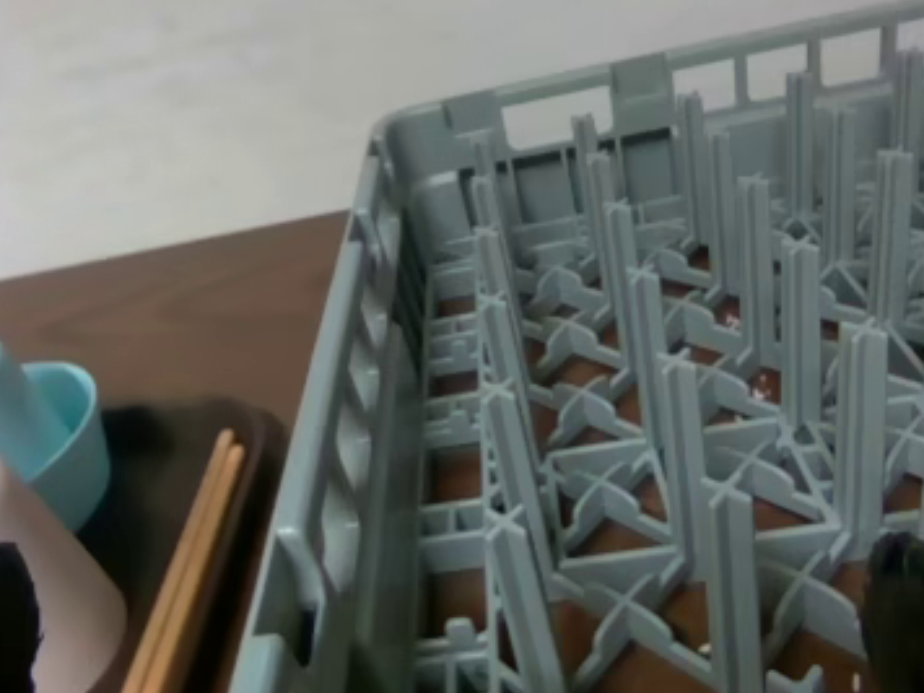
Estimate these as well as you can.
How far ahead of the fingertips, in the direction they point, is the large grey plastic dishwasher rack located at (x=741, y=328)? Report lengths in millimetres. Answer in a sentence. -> I'd say 269 mm.
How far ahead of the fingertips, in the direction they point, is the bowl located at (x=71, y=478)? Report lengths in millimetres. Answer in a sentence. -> I'd say 219 mm.
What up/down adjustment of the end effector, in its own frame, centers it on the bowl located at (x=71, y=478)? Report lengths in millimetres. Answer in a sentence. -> The up/down move of the end effector in its own frame that lines it up with the bowl located at (x=71, y=478) is 141 mm down.
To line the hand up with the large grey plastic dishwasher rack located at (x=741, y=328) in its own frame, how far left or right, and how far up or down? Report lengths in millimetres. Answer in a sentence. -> To line the gripper up with the large grey plastic dishwasher rack located at (x=741, y=328) in its own frame, it should move 137 mm to the right and 94 mm down.
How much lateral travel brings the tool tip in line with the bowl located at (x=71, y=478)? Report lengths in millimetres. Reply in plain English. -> Roughly 153 mm to the left for the bowl located at (x=71, y=478).
